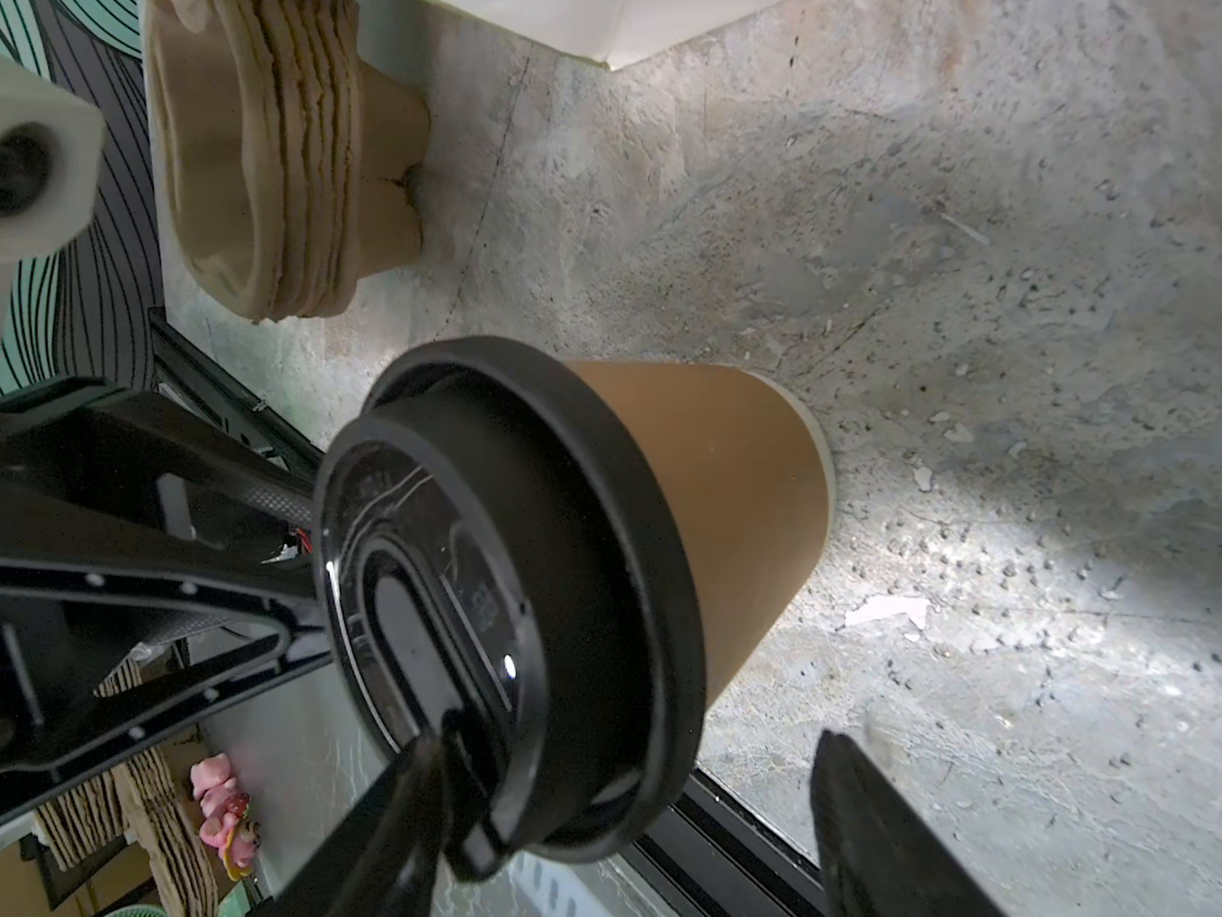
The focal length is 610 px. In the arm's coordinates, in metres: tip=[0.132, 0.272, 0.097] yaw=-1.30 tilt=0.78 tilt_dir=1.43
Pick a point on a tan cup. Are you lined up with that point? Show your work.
Tan cup: at (729, 440)
Where the gripper would land if it went straight down: (618, 770)
Gap right in the picture ≈ -0.008 m (as if seen from straight overhead; perspective puts the point's pixel right of the landing spot)
Gap up in the picture ≈ 0.042 m
Picture right, in the arm's axes = (cos(yaw), sin(yaw)) = (cos(-1.30), sin(-1.30)) = (0.267, -0.964)
Picture up, in the arm's axes = (-sin(yaw), cos(yaw)) = (0.964, 0.267)
Move = gap right × picture right + gap up × picture up = -0.008 × (0.267, -0.964) + 0.042 × (0.964, 0.267) = (0.038, 0.019) m
Goal = tip + move = (0.132, 0.272) + (0.038, 0.019) = (0.170, 0.291) m
Distance to move = √(0.038² + 0.019²) = 0.042 m
Lined up (within 0.02 m)? 0.042 ≥ 0.02, so no
